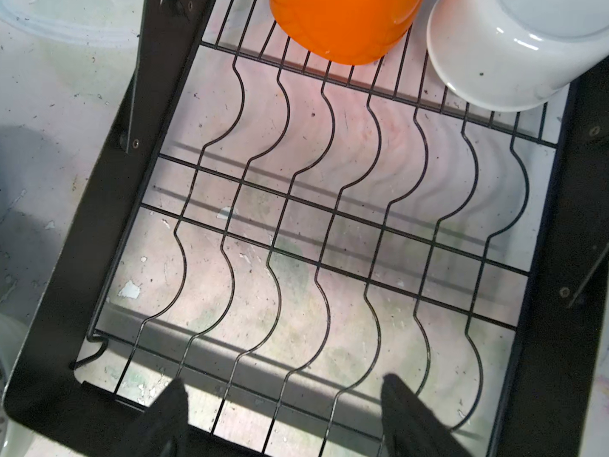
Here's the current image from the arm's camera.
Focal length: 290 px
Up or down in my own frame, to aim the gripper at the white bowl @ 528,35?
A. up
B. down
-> A.
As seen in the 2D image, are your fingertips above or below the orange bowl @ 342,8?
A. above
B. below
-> B.
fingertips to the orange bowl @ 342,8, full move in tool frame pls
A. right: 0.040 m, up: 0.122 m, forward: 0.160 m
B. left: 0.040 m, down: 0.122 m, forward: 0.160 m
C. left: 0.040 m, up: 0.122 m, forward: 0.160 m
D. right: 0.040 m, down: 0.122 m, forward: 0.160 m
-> A.
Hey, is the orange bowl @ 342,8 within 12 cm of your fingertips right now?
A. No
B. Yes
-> A.
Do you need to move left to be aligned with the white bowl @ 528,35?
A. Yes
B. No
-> B.
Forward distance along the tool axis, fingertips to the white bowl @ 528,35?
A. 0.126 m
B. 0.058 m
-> A.
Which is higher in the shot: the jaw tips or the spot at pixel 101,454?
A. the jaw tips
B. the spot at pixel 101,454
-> A.
